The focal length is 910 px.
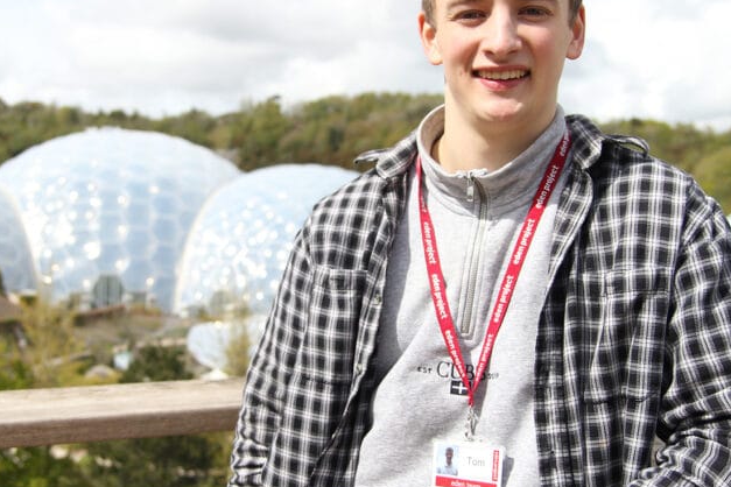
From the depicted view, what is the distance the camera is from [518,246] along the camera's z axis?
135 cm

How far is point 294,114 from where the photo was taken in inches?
2041

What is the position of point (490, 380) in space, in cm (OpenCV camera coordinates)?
(18, 20, 132)

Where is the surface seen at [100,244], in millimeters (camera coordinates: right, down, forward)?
(-5721, 10, 19446)

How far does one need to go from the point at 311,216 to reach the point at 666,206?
22.3 inches

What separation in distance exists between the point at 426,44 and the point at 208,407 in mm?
858

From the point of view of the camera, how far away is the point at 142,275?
62.9 ft

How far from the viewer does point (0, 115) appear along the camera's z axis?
2080 inches

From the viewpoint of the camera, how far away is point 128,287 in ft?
62.5

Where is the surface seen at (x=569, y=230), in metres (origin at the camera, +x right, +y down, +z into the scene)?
(0.29, -0.02, 1.31)

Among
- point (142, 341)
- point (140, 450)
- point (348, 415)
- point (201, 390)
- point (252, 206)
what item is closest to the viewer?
point (348, 415)

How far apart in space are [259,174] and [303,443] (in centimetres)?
1936

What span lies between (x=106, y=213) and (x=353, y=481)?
19354 mm

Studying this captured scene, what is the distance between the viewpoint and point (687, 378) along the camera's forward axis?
1204 mm

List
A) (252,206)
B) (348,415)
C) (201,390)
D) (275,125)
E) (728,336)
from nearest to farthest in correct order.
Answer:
(728,336)
(348,415)
(201,390)
(252,206)
(275,125)

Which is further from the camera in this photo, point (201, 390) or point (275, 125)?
point (275, 125)

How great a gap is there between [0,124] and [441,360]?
51.0 meters

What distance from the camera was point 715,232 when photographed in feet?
4.07

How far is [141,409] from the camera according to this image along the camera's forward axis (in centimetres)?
182

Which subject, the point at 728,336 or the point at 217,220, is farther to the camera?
the point at 217,220

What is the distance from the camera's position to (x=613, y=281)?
4.14 ft

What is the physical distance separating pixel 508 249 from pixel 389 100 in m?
55.5
